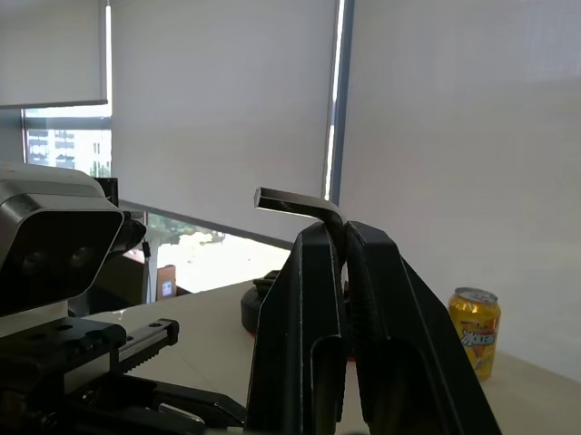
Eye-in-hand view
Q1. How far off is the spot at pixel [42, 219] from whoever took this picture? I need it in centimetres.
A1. 10.4

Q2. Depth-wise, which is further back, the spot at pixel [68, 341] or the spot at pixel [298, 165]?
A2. spot at pixel [298, 165]

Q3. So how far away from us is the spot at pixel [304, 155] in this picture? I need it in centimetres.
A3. 88.3

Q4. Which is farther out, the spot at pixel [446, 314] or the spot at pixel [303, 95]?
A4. spot at pixel [303, 95]

